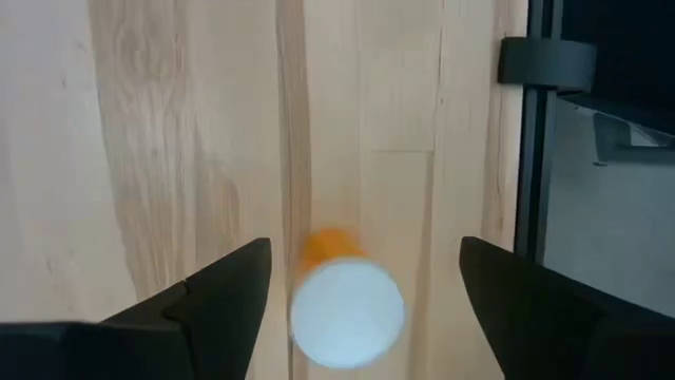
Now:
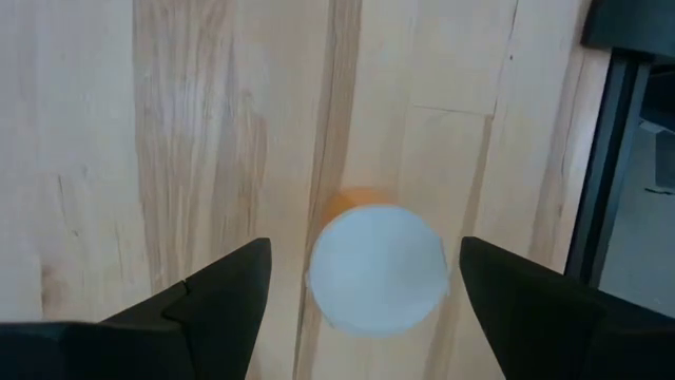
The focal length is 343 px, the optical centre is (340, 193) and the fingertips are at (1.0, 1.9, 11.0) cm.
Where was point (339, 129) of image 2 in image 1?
[302, 181]
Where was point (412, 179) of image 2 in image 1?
[372, 216]
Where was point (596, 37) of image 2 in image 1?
[508, 75]
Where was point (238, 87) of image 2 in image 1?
[206, 155]
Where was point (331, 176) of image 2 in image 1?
[301, 225]
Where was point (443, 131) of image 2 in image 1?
[392, 169]
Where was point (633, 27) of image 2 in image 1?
[535, 65]
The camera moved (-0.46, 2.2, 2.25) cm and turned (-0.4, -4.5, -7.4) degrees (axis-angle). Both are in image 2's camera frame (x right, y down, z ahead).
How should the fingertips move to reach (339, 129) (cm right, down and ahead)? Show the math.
In image 1: (302, 181)
Lens distortion: small
Without the rotation = (302, 181) rotated by (0.4, 4.5, 7.4) degrees = (331, 176)
Parallax in y = 176 − 129 = 47 px
Pixels from centre = 176 − 193 = -17 px
Depth = (focal length × move down − pixels from centre × move ahead) / parallax = (343 × 2.2 − (-17) × 2.25) / 47 = (754.6 − (-38.25)) / 47 = 792.85 / 47 = 16.9 cm
Right of the camera = (x − centre x) × depth / focal length = (339 − 340) × 16.9 / 343 = 0.0 cm
Down from the camera = (y − centre y) × depth / focal length = (129 − 193) × 16.9 / 343 = -3.2 cm
From the fingertips = (right, down, depth) − fingertips = (0.0, -3.2, 16.9) − (1.0, 1.9, 11.0) = (-1.0, -5.1, 5.9) cm
Would closing now pinch that exact spot? no
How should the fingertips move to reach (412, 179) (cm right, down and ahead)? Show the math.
In image 1: (372, 216)
Lens distortion: small
Without the rotation = (372, 216) rotated by (0.4, 4.5, 7.4) degrees = (396, 220)
Parallax in y = 220 − 179 = 41 px
Pixels from centre = 220 − 193 = 27 px
Depth = (focal length × move down − pixels from centre × move ahead) / parallax = (343 × 2.2 − 27 × 2.25) / 41 = (754.6 − 60.75) / 41 = 693.85 / 41 = 16.9 cm
Right of the camera = (x − centre x) × depth / focal length = (412 − 340) × 16.9 / 343 = 3.5 cm
Down from the camera = (y − centre y) × depth / focal length = (179 − 193) × 16.9 / 343 = -0.7 cm
From the fingertips = (right, down, depth) − fingertips = (3.5, -0.7, 16.9) − (1.0, 1.9, 11.0) = (2.5, -2.6, 5.9) cm
Would closing now pinch that exact spot? no
